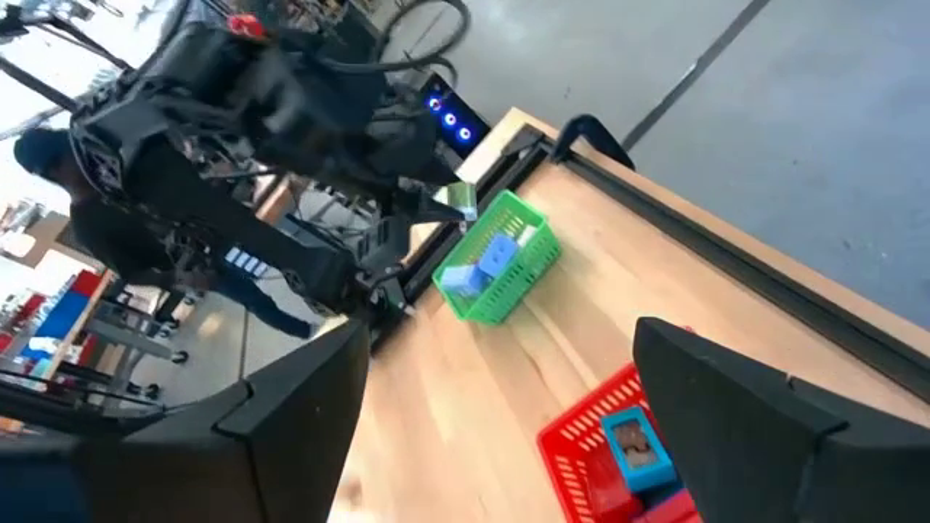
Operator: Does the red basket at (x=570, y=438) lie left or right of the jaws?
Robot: Right.
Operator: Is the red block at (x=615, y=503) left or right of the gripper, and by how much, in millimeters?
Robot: 98 millimetres right.
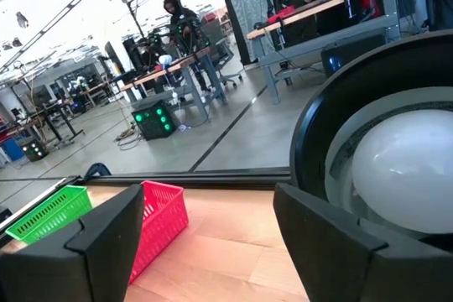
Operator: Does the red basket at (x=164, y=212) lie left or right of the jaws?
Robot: Left.
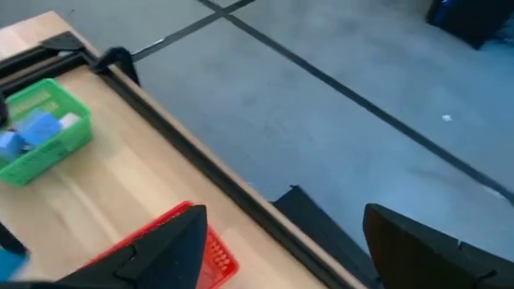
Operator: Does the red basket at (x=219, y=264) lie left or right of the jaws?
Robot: Left.
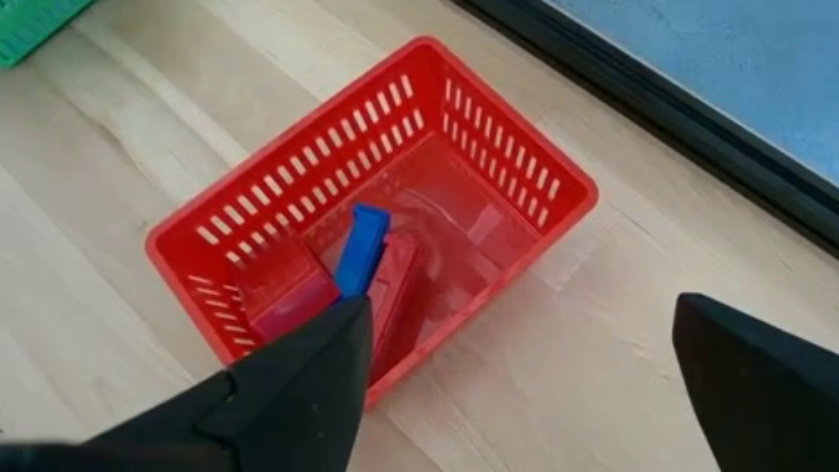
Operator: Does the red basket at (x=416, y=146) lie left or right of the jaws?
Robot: Left.
